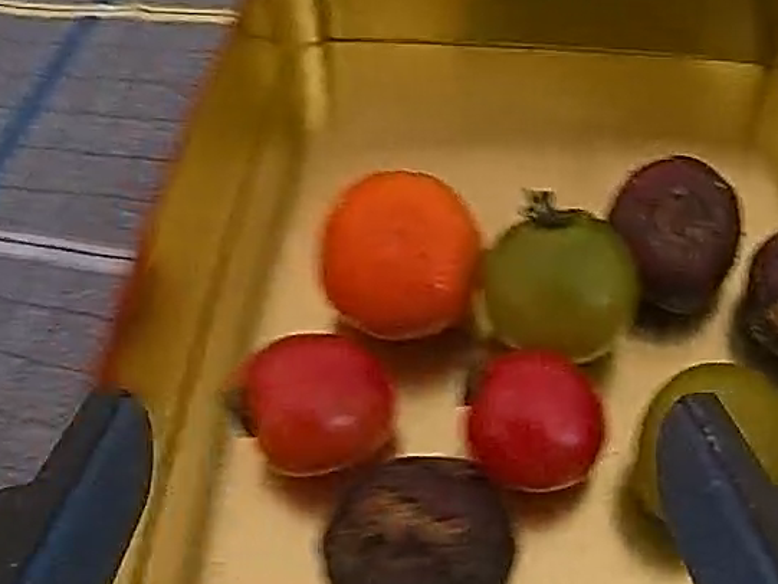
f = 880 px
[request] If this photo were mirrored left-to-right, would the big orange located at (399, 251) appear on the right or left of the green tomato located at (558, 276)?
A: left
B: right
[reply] B: right
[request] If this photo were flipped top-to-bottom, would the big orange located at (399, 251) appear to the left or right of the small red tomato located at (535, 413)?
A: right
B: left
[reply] B: left
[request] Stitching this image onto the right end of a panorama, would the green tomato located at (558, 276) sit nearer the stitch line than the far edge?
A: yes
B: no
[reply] B: no
